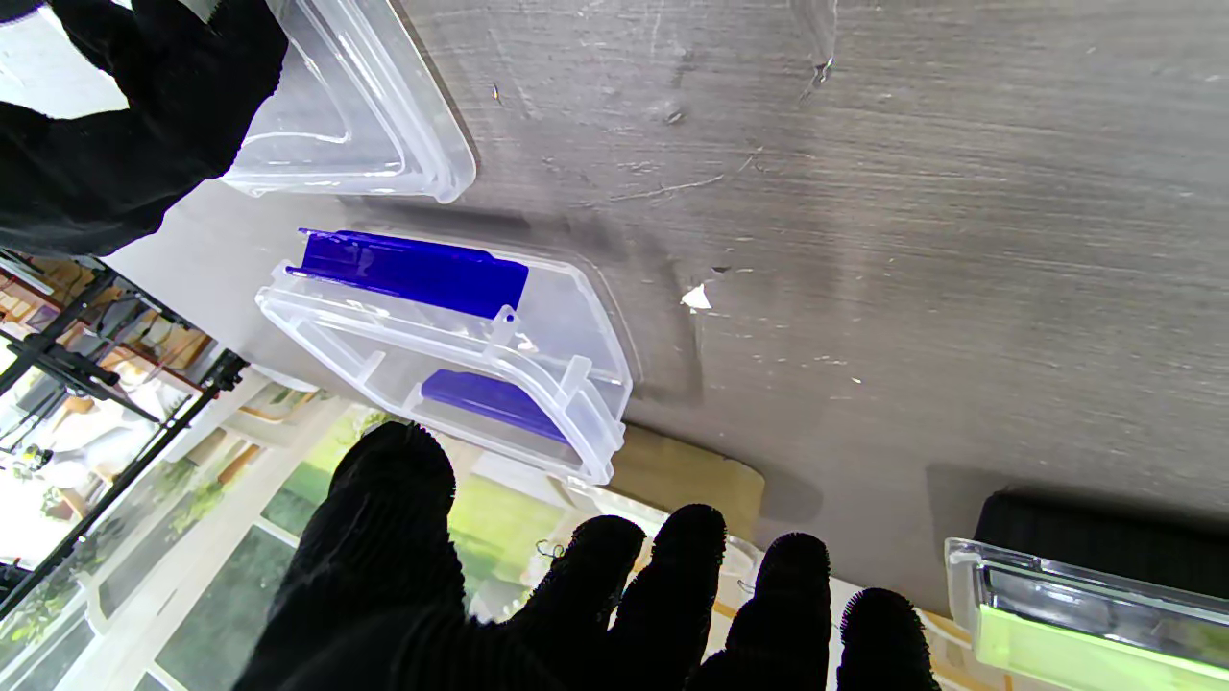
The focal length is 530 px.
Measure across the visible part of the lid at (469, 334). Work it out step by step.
Actual size: about 20.3 cm
Edges: (292, 267), (629, 395)
Apparent size = sqrt((629 - 292)^2 + (395 - 267)^2) = 360 px
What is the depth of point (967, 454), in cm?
24.4
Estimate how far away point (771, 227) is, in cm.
18.1
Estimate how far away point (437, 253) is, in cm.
24.8
